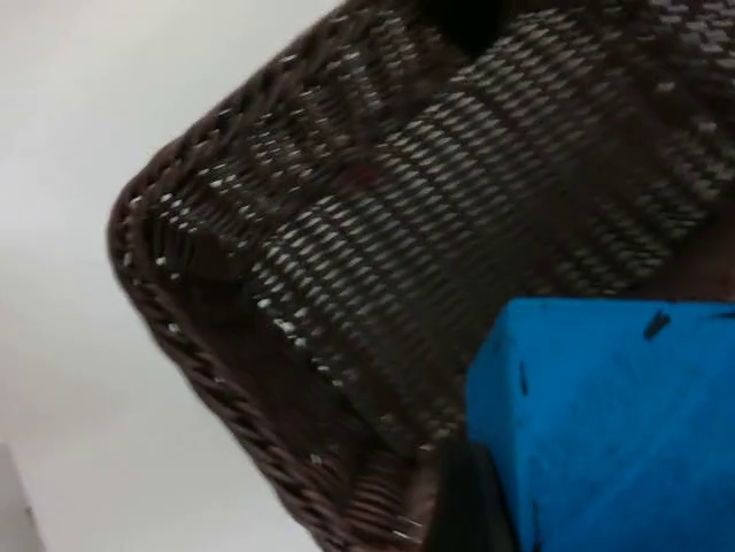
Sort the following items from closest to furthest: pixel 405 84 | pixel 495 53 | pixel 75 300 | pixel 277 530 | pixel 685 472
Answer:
pixel 685 472
pixel 405 84
pixel 495 53
pixel 277 530
pixel 75 300

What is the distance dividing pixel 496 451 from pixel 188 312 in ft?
0.665

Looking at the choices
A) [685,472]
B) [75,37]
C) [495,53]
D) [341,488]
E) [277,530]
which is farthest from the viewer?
[75,37]

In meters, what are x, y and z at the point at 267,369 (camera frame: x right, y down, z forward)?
(-0.043, 0.032, 0.304)

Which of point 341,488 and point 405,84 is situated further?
point 405,84

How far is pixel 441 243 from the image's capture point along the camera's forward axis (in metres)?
0.363

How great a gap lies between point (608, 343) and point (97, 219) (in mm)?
409

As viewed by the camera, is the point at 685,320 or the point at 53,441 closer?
the point at 685,320

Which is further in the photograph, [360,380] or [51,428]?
[51,428]

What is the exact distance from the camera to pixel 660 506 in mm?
90

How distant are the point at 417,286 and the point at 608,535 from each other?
273 millimetres

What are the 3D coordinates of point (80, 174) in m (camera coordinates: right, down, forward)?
(-0.184, -0.079, 0.456)

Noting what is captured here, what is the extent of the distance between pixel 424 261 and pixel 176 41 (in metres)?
0.251

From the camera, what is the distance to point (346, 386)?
348 mm

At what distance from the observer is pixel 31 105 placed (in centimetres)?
46.9

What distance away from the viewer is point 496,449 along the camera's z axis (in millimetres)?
104

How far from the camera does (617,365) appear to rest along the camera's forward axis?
3.78 inches

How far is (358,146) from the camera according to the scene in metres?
0.348

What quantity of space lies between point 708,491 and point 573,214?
287mm

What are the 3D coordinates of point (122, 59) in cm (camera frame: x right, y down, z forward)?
(-16.4, -16.0, 47.7)

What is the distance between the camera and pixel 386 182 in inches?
14.50

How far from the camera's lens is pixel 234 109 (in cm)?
28.1

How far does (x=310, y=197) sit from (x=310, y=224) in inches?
0.62
